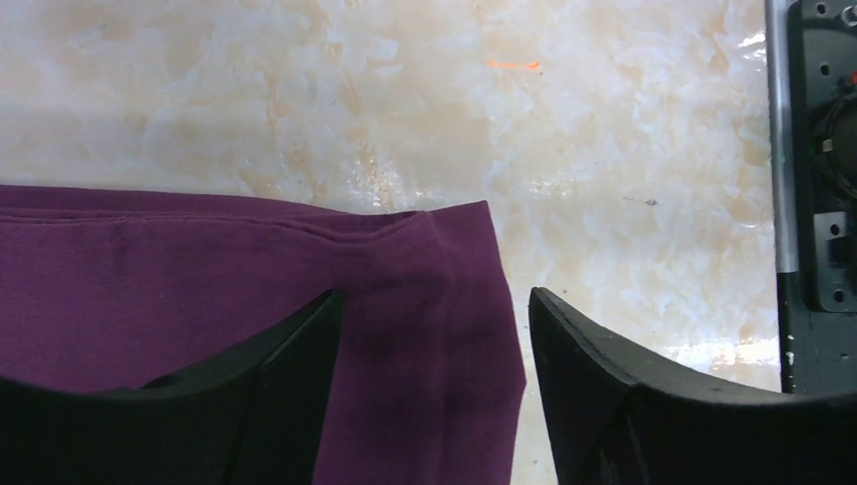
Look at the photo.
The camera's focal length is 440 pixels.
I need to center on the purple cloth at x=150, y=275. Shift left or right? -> Confirmed: left.
